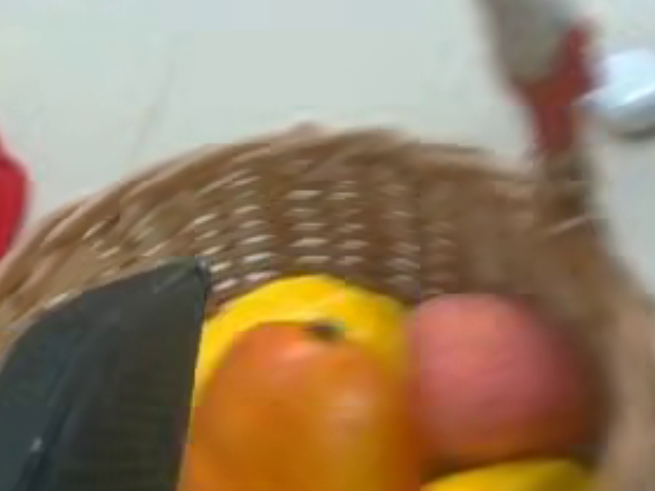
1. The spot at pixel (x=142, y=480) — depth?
8.0cm
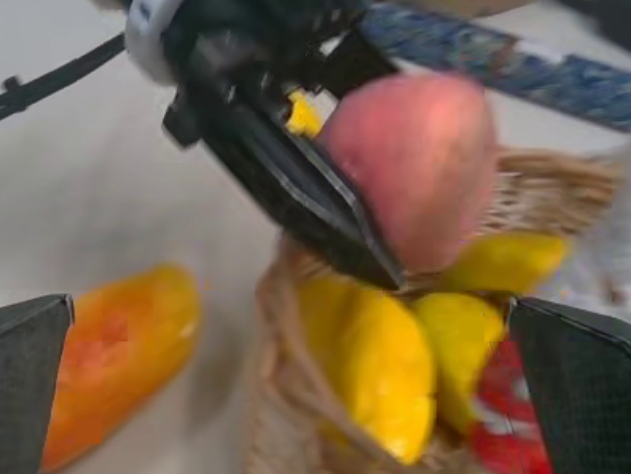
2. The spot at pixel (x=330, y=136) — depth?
18.1cm
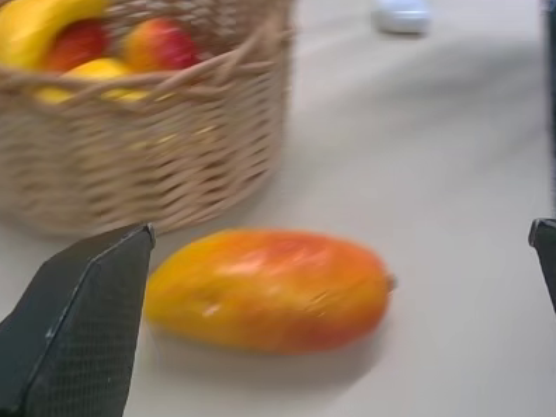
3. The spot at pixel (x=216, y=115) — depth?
24.4cm
